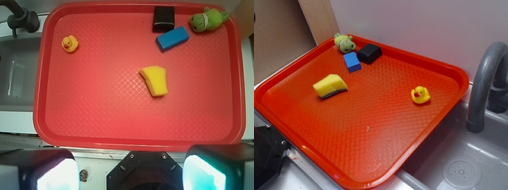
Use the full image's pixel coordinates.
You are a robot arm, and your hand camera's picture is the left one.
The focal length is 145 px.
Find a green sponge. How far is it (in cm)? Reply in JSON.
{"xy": [209, 20], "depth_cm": 26.2}
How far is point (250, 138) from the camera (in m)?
0.28
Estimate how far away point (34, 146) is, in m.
0.29
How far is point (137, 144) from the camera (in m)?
0.27
